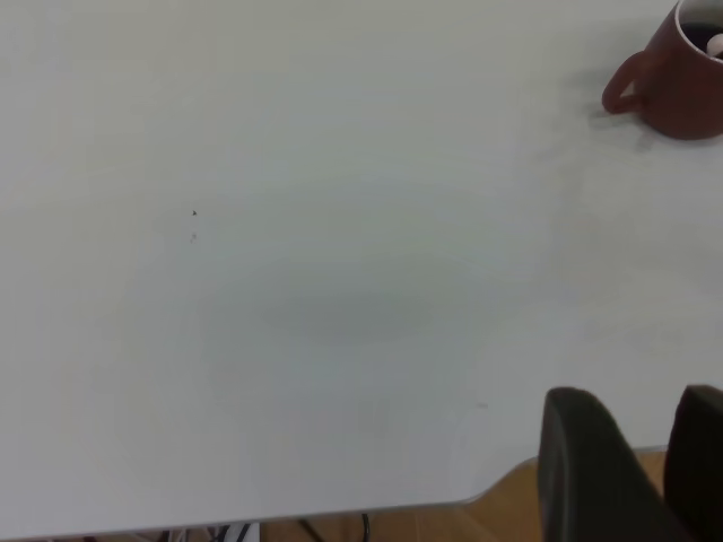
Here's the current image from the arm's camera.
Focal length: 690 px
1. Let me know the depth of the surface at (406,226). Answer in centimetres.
53.3 cm, roughly.
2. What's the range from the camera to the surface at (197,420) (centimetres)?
It's roughly 46.9 cm from the lens.
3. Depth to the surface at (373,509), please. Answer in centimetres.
Roughly 44.2 cm from the viewpoint.
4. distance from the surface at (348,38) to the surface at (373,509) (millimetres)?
Best guess: 402 mm.
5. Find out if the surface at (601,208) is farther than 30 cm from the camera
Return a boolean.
true
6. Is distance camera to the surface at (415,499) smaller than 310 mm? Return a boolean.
false
